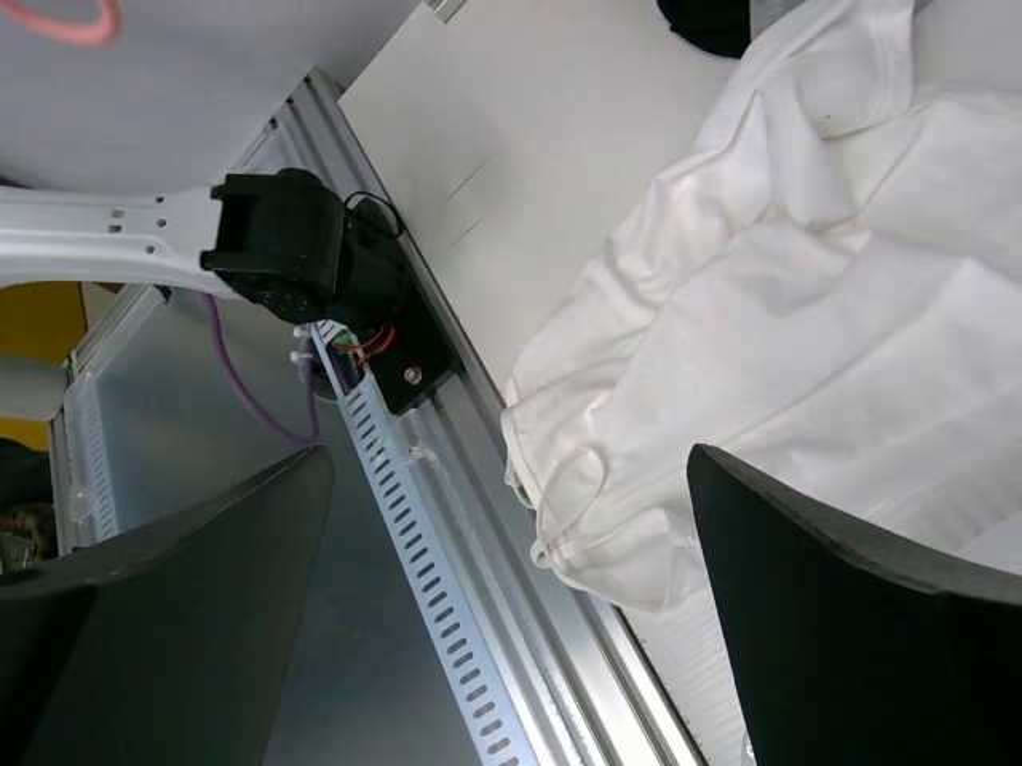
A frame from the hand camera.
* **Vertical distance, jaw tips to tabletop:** 0.228 m.
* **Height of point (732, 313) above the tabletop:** 0.019 m.
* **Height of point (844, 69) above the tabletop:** 0.022 m.
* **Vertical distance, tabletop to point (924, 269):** 0.000 m.
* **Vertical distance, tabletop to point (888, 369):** 0.000 m.
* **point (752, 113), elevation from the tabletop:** 0.019 m.
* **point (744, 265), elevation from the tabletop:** 0.028 m.
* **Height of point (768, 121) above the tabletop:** 0.022 m.
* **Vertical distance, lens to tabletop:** 0.354 m.
